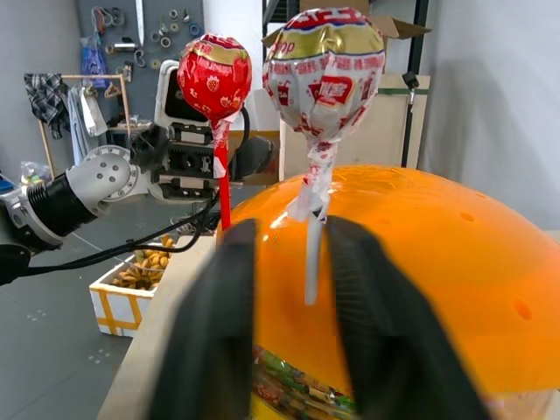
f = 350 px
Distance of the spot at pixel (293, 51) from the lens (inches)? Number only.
3.6
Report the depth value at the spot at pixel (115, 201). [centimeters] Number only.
33.9
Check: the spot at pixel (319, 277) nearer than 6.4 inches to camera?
yes
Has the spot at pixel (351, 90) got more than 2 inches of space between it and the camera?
yes
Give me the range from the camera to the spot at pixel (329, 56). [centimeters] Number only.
8.5
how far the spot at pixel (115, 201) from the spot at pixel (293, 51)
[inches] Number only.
11.7
